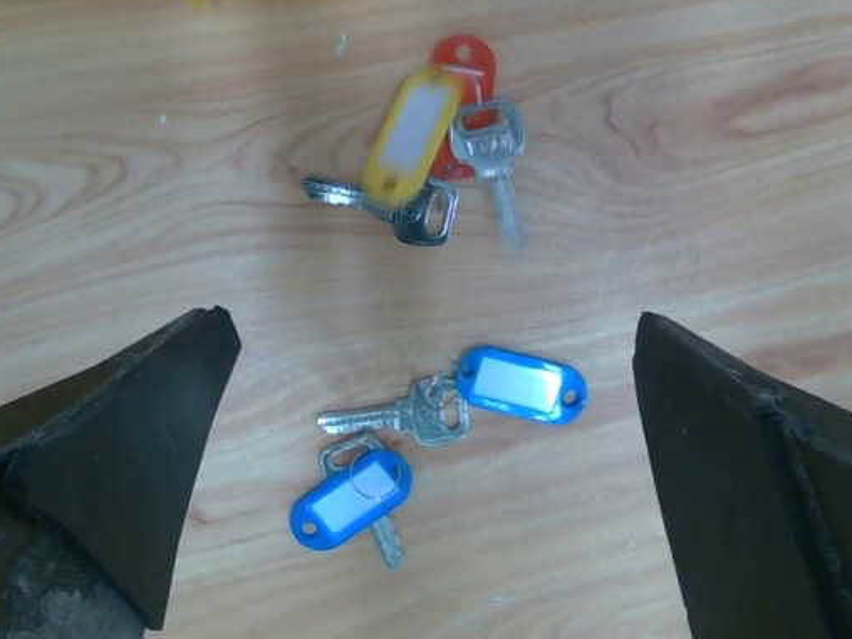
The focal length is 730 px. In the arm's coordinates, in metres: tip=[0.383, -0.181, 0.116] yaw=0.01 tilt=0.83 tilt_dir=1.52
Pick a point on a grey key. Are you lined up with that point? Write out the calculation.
Grey key: at (364, 441)
Where the gripper would land if lowered vertically: (407, 272)
Error right in the image ≈ -0.015 m
Error up in the image ≈ -0.061 m
Image right, in the arm's axes = (cos(yaw), sin(yaw)) = (cos(0.01), sin(0.01)) = (1.000, 0.010)
Image up, in the arm's axes = (-sin(yaw), cos(yaw)) = (-0.010, 1.000)
Move = error right × image right + error up × image up = -0.015 × (1.000, 0.010) + (-0.061) × (-0.010, 1.000) = (-0.014, -0.061) m
Target = tip + move = (0.383, -0.181) + (-0.014, -0.061) = (0.369, -0.242) m
Distance to move = √((-0.014)² + (-0.061)²) = 0.063 m
Lined up (within 0.02 m)? 0.063 ≥ 0.02, so no
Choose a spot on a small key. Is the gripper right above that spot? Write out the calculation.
Small key: at (413, 416)
Where the gripper would land if lowered vertically: (407, 272)
Error right in the image ≈ 0.002 m
Error up in the image ≈ -0.052 m
Image right, in the arm's axes = (cos(yaw), sin(yaw)) = (cos(0.01), sin(0.01)) = (1.000, 0.010)
Image up, in the arm's axes = (-sin(yaw), cos(yaw)) = (-0.010, 1.000)
Move = error right × image right + error up × image up = 0.002 × (1.000, 0.010) + (-0.052) × (-0.010, 1.000) = (0.003, -0.052) m
Target = tip + move = (0.383, -0.181) + (0.003, -0.052) = (0.386, -0.233) m
Distance to move = √(0.003² + (-0.052)²) = 0.052 m
Lined up (within 0.02 m)? 0.052 ≥ 0.02, so no
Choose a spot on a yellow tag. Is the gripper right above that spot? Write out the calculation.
Yellow tag: at (433, 89)
Where the gripper would land if lowered vertically: (407, 272)
Error right in the image ≈ 0.008 m
Error up in the image ≈ 0.062 m
Image right, in the arm's axes = (cos(yaw), sin(yaw)) = (cos(0.01), sin(0.01)) = (1.000, 0.010)
Image up, in the arm's axes = (-sin(yaw), cos(yaw)) = (-0.010, 1.000)
Move = error right × image right + error up × image up = 0.008 × (1.000, 0.010) + 0.062 × (-0.010, 1.000) = (0.007, 0.062) m
Target = tip + move = (0.383, -0.181) + (0.007, 0.062) = (0.390, -0.119) m
Distance to move = √(0.007² + 0.062²) = 0.062 m
Lined up (within 0.02 m)? 0.062 ≥ 0.02, so no
